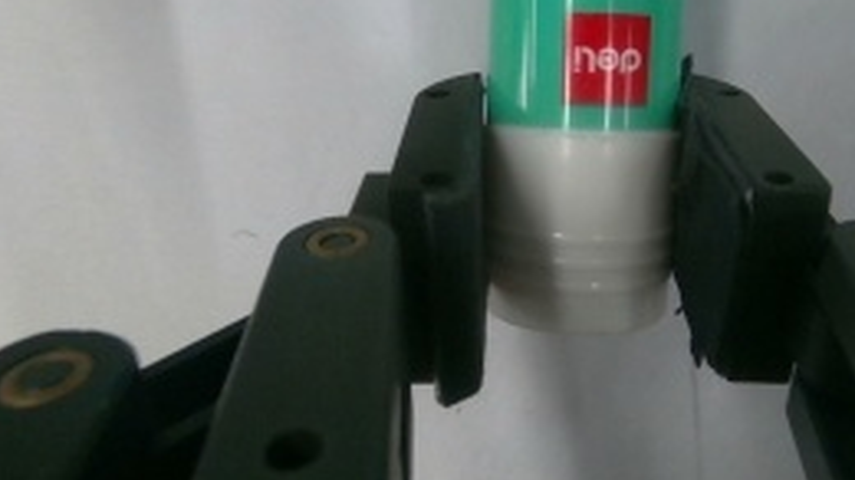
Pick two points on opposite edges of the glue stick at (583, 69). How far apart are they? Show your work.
True size ≈ 2.6 cm
Opposite edges: (488, 66), (679, 72)
Size in the image = √((679 − 488)² + (72 − 66)²) = 191 px
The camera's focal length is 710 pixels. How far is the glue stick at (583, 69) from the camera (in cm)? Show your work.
Distance = focal length × true size ÷ size in the image = 710 × 2.6 ÷ 191 = 9.7 cm
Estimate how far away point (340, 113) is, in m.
0.124
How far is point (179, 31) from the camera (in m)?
0.125
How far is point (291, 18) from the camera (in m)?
0.122
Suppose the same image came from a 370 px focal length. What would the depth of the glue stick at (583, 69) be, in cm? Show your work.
Distance = focal length × true size ÷ size in the image = 370 × 2.6 ÷ 191 = 5.0 cm
